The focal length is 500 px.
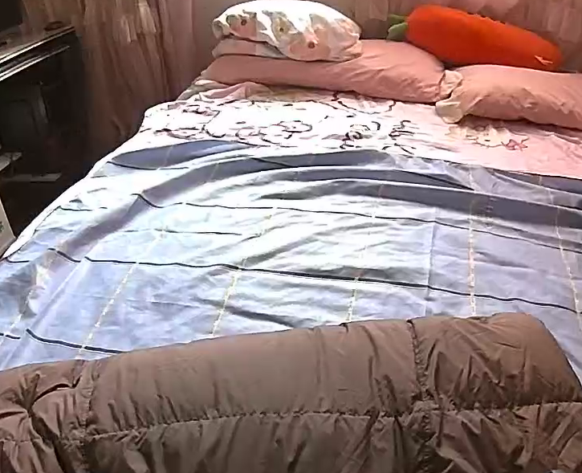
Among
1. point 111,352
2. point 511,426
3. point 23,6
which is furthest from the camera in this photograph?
point 23,6

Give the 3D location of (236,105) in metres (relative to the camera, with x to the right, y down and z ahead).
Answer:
(-0.140, -0.338, 1.225)

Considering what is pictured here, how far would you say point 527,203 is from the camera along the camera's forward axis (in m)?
0.786

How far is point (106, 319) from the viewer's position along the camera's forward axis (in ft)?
1.959

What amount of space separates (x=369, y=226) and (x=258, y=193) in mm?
204

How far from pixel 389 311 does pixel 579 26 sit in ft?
4.245

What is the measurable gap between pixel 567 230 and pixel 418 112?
1.811ft

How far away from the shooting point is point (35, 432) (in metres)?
0.329

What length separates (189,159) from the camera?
3.161 ft

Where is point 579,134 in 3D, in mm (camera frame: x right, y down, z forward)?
(720, -297, 1085)

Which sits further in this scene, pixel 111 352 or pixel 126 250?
pixel 126 250

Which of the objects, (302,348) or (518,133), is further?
(518,133)

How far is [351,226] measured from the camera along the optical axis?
747 mm

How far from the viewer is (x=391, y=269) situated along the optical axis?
2.163ft

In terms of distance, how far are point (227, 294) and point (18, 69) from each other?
1.383m

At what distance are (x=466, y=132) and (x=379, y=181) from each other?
14.33 inches

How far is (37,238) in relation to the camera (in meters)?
0.762

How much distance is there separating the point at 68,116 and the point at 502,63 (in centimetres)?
159.4

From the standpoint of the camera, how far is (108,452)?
0.307 metres

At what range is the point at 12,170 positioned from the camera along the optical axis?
185.8cm

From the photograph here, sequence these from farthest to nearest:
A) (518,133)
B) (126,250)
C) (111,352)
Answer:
(518,133) > (126,250) > (111,352)

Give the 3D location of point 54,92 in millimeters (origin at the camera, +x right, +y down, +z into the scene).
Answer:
(-928, -610, 1740)

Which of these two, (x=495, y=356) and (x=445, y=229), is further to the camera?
(x=445, y=229)
